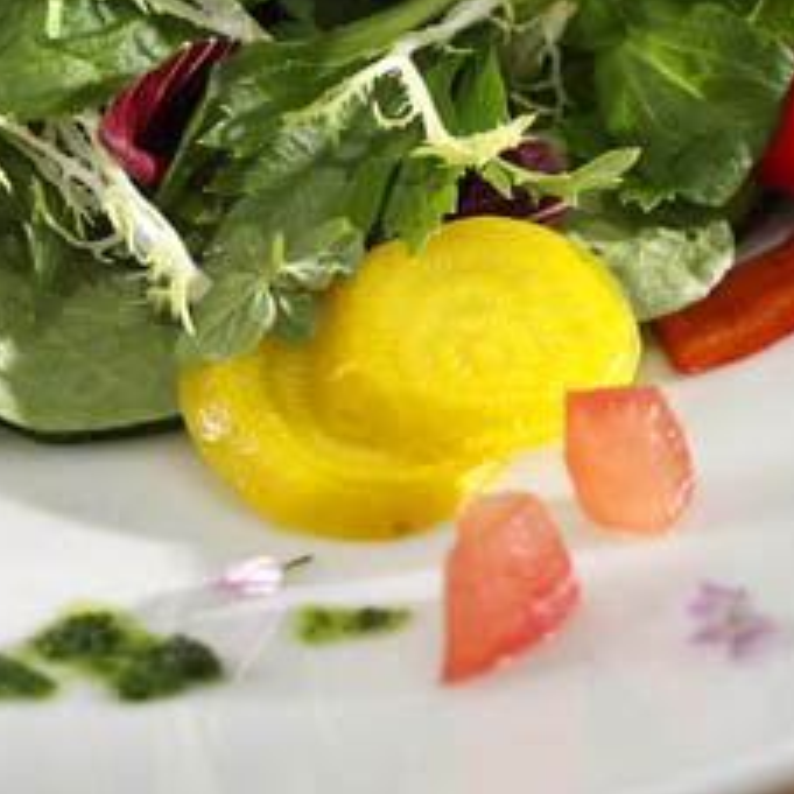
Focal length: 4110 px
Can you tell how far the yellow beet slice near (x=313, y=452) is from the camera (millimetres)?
372
